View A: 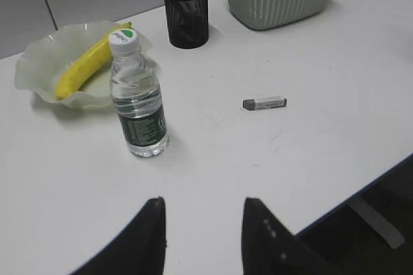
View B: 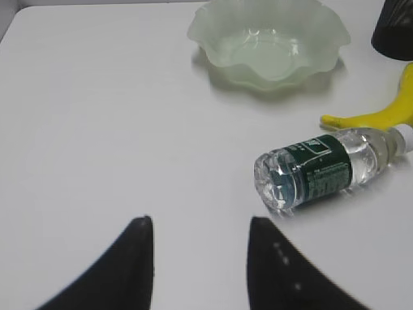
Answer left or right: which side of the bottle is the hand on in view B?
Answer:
left
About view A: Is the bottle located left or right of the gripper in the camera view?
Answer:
left
